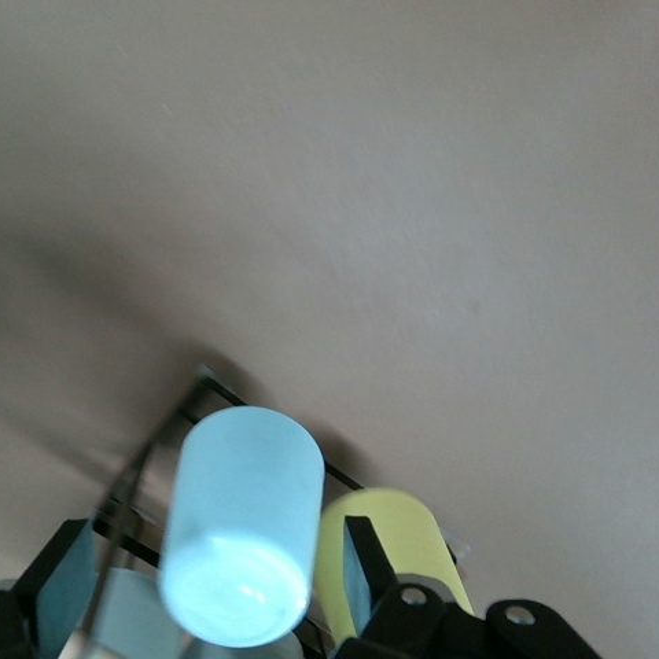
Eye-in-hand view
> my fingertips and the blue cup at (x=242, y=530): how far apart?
Close to 3.5 cm.
